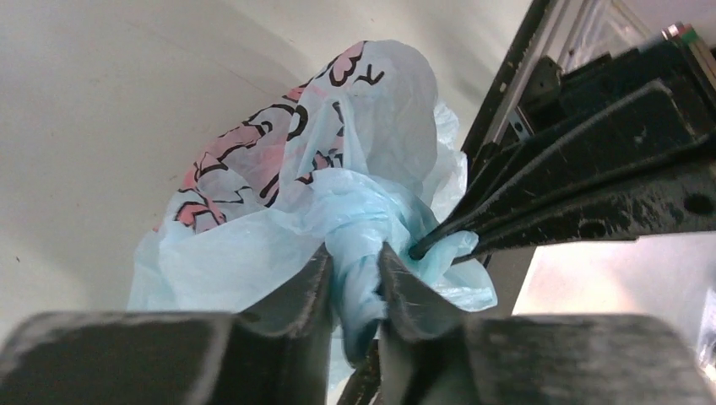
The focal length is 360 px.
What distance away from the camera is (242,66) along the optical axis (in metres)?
0.36

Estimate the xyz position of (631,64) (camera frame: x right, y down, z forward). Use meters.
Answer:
(0.094, -0.048, 0.125)

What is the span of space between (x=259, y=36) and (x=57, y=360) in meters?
0.40

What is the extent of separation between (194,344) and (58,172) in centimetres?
35.5

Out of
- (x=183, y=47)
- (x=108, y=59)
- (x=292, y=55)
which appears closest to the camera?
(x=108, y=59)

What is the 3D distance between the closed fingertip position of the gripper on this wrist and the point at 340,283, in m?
0.03

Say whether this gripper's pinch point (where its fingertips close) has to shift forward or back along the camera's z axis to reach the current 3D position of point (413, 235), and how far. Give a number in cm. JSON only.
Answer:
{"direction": "forward", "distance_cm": 2.9}

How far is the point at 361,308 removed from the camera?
0.11m

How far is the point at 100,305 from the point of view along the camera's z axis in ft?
0.97

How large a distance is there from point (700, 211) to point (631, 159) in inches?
0.99

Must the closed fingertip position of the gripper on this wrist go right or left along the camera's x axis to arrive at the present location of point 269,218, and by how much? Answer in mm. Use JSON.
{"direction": "left", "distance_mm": 39}

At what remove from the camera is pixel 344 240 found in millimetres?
130

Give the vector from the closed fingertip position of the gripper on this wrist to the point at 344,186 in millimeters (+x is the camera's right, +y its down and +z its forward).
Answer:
(-5, -26, 0)

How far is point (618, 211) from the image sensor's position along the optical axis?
0.13 meters

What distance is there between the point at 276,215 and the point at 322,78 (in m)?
0.08

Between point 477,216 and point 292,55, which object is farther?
point 292,55

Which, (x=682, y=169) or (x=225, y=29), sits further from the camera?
(x=225, y=29)

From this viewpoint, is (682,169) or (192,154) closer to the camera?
(682,169)

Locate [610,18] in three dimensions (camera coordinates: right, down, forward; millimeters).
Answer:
(409, -303, 589)

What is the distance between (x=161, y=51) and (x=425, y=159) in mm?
292

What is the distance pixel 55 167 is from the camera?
0.30 m

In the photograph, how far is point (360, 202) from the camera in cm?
14.5

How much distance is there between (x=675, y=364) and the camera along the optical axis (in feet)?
0.10

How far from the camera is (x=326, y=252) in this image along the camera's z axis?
0.415 ft

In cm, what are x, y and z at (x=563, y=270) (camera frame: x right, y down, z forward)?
(27.2, 9.0, 48.3)

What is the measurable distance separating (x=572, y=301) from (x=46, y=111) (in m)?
0.61

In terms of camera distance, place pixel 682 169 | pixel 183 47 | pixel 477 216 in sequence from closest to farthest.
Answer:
pixel 682 169, pixel 477 216, pixel 183 47
